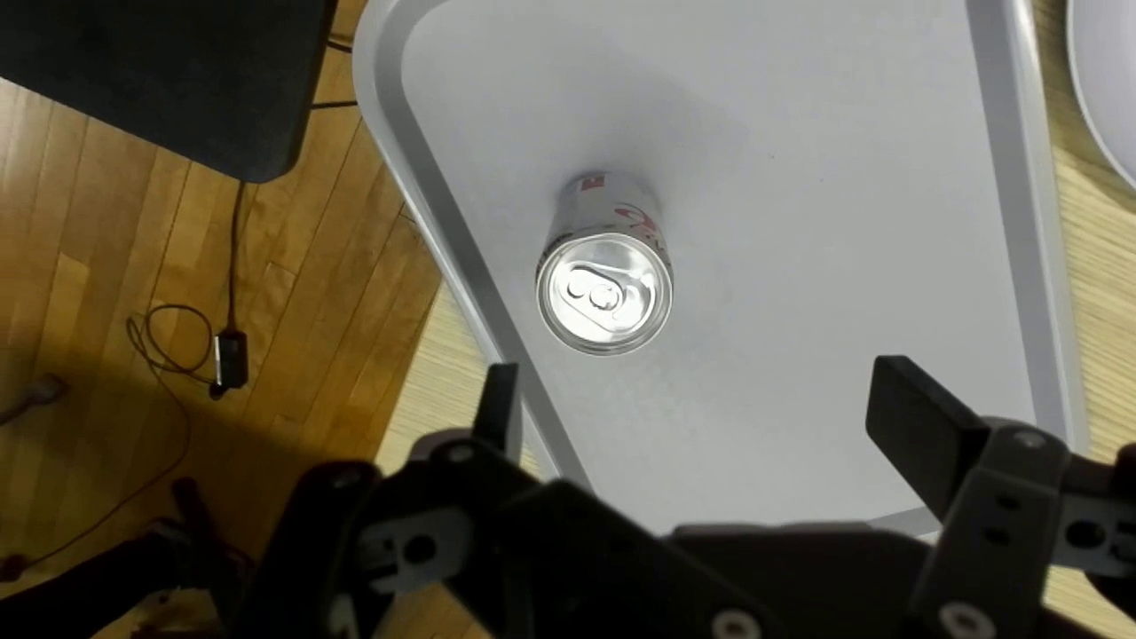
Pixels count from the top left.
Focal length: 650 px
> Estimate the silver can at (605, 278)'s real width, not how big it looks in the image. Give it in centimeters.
5.1 cm
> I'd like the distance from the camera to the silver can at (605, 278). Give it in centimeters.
25.4 cm
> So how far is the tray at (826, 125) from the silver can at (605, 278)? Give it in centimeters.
15.6 cm
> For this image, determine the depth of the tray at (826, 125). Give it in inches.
12.8 in
